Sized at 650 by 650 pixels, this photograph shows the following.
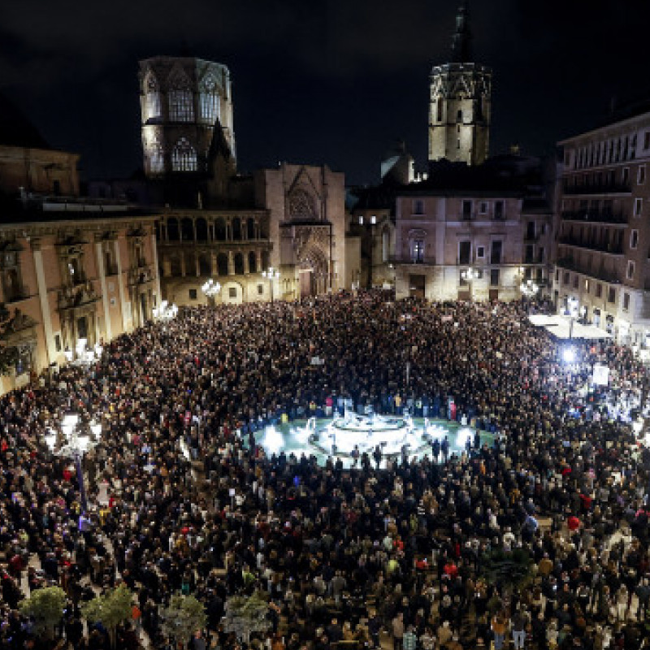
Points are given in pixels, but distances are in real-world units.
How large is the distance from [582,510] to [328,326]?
18.7m

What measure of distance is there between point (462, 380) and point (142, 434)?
39.7ft

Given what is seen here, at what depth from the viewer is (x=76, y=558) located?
12.2 m

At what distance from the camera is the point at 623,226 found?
3321 cm

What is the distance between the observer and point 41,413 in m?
18.9

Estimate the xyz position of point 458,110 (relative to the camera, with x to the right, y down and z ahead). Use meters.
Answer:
(16.34, -26.10, 70.97)

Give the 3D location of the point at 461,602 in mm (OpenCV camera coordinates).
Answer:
(2612, 5296, 10678)

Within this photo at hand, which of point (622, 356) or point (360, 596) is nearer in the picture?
point (360, 596)

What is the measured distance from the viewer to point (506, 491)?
14.4 m

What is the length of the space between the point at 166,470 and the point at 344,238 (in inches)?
1583

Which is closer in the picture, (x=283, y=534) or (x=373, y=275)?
(x=283, y=534)

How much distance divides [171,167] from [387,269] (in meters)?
23.4

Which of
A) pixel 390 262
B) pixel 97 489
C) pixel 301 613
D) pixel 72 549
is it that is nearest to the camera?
pixel 301 613

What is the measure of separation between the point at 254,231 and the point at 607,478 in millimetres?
38065

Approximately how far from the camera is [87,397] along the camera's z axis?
21.3 m

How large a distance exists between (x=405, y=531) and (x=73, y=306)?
22.0m

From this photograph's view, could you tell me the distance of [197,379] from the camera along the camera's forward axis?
22.5m

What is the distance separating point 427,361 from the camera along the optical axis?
24.6 metres

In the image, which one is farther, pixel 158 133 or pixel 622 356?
pixel 158 133

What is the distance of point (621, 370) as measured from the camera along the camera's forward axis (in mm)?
23523

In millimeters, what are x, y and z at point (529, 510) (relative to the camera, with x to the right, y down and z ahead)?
(4908, 4461, 13512)

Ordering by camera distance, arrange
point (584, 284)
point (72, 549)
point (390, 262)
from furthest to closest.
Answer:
point (390, 262) → point (584, 284) → point (72, 549)

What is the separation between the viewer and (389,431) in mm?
19979
